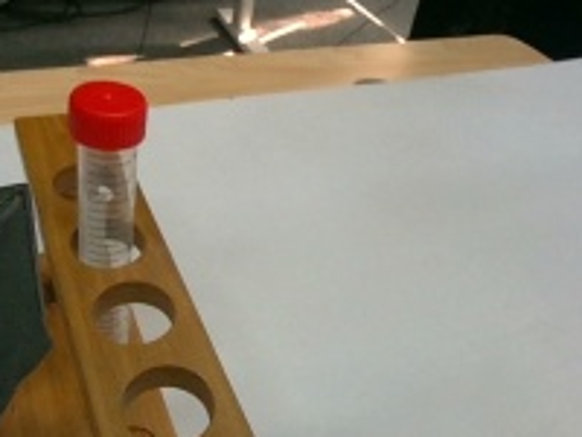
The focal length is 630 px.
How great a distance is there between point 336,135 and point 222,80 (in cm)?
12.3

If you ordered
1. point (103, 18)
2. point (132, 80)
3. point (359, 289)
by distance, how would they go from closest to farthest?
point (359, 289) < point (132, 80) < point (103, 18)

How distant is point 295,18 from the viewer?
2086mm

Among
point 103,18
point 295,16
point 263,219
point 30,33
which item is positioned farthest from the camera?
point 295,16

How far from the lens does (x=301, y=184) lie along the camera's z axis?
0.379 metres

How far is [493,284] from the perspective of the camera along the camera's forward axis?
34.6cm

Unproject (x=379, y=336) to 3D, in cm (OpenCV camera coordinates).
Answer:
(4.2, 5.5, 30.1)

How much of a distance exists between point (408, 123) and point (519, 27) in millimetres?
1195

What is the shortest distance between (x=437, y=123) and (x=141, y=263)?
1.086 feet

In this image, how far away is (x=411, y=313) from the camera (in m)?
0.317

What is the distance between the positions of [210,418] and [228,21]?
1.895m

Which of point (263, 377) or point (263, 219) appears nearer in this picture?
point (263, 377)

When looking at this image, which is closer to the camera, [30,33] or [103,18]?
[30,33]

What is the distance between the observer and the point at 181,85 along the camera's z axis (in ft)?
1.579

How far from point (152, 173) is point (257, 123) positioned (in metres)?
0.091

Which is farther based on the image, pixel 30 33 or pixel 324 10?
pixel 324 10

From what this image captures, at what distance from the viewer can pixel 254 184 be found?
370 mm

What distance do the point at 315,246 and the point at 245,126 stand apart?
0.116 meters

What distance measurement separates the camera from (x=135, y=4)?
77.40 inches

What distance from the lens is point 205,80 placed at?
0.496 metres

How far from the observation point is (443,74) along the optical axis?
1.924 feet

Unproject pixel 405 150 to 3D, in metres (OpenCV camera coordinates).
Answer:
(0.079, -0.047, 0.433)

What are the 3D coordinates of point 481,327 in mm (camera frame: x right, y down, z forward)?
(95, 54, 319)
